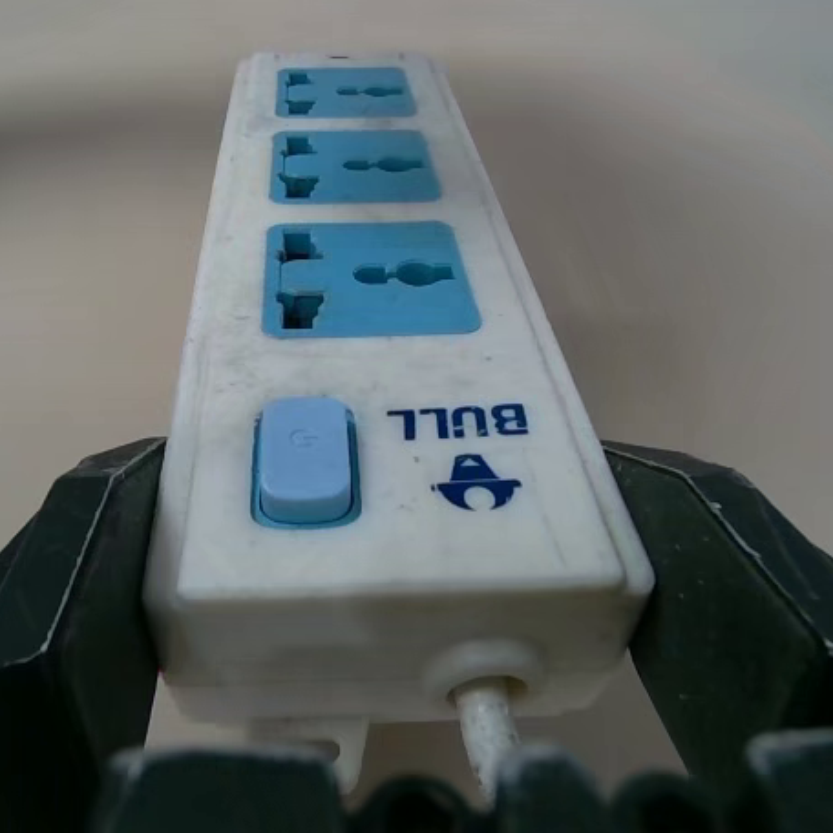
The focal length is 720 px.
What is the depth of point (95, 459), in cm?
8.4
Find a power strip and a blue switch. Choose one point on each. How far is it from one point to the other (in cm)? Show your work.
Power strip: at (391, 530), depth ≈ 7.7 cm
Blue switch: at (305, 466), depth ≈ 8.0 cm
Offset in the image plane ≈ 1.1 cm
Depth offset = 8.0 − 7.7 = 0.3 cm
Total distance = √(offset in the image plane² + depth offset²) = √(1.1² + 0.3²) = 1.1 cm
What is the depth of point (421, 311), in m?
0.107
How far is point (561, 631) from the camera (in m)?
0.076
